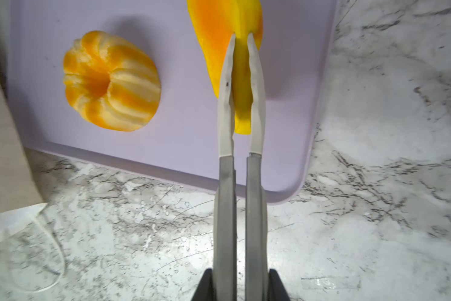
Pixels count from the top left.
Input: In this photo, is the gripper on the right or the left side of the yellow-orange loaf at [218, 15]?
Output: right
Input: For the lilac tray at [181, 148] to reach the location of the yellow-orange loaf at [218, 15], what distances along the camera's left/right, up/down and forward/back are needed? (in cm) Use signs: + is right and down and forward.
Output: [6, -6, -11]
